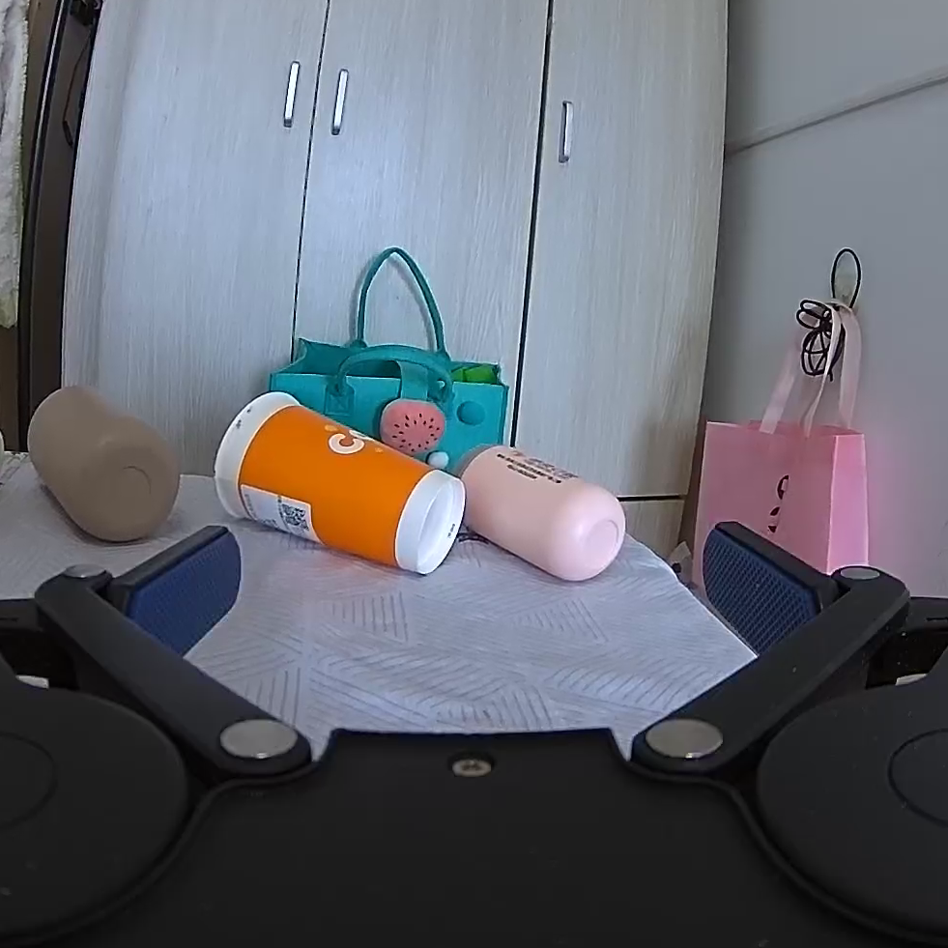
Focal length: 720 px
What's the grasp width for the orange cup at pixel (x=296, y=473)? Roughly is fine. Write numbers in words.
Seven centimetres

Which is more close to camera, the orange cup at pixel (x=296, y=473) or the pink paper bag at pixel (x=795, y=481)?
The orange cup

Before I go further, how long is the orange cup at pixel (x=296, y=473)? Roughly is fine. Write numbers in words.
Fifteen centimetres

